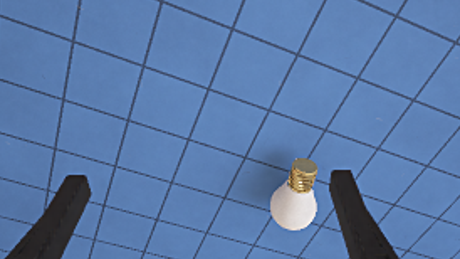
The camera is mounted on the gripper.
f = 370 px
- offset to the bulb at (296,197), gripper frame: 4.5 cm right, 9.5 cm down and 9.4 cm forward.
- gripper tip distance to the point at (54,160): 18.8 cm.
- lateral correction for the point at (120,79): Left.
